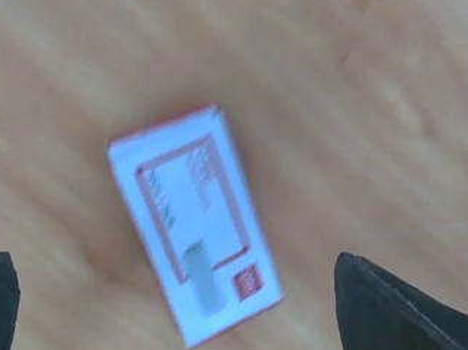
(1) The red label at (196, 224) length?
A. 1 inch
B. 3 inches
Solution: B
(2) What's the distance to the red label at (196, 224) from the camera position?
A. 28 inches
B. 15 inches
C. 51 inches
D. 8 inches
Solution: D
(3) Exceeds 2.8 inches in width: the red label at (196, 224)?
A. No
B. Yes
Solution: A
